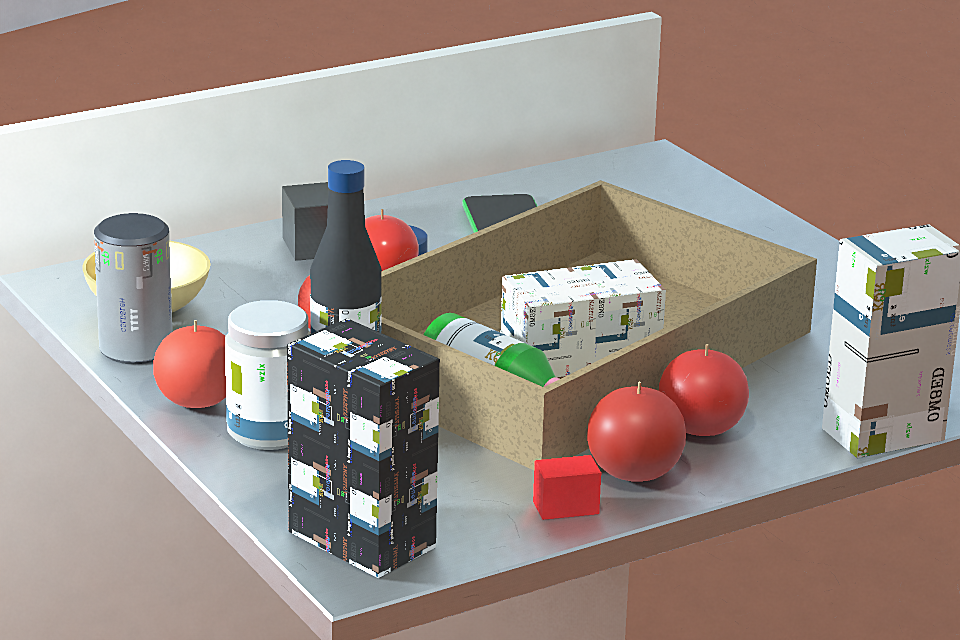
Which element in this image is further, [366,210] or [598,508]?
[366,210]

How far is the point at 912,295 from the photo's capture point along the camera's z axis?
81.76 inches

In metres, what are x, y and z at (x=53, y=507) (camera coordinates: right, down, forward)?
(-0.439, 0.193, 2.592)

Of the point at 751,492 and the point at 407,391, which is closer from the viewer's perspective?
the point at 407,391

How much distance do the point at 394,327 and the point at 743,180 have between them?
2.635 metres

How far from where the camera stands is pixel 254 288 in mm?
2400

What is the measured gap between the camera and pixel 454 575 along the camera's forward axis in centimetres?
194.2

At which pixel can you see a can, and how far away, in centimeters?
(132, 286), 221.3 centimeters

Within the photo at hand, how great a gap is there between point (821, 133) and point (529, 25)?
2.704 feet

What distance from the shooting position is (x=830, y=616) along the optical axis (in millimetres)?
3361

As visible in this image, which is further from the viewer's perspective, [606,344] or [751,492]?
[606,344]

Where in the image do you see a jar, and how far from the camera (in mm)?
[260, 371], 2076 mm

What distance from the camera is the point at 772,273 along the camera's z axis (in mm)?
2343

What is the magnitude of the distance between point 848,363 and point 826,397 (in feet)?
0.177

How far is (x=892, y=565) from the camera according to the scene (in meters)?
3.483

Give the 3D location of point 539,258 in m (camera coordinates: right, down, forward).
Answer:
(0.057, -0.059, 2.421)

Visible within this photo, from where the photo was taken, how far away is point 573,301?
7.235ft

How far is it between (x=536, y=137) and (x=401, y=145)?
0.169 m

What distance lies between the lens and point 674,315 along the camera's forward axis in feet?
7.751
